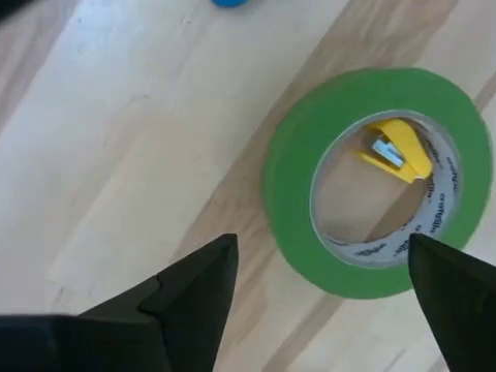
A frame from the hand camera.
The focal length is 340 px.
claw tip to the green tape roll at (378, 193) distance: 3.6 inches.
